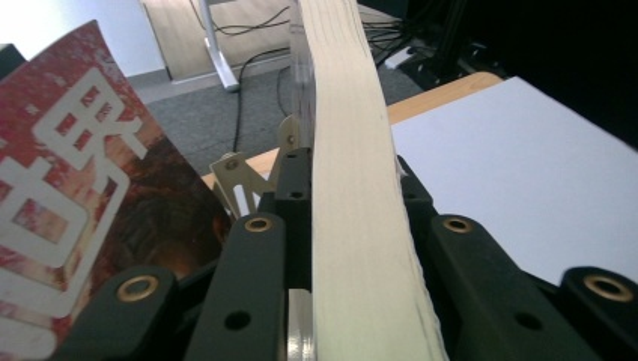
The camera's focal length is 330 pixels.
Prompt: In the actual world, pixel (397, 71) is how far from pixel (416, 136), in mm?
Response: Close to 1366 mm.

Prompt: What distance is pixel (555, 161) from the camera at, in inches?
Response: It's 16.7 in away.

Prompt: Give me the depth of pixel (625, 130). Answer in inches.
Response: 45.4 in from the camera.

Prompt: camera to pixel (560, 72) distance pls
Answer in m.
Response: Pixel (560, 72) sits about 1.292 m away.

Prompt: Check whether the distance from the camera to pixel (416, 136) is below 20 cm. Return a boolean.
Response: false

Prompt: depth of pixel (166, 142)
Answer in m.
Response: Somewhere near 0.161 m.

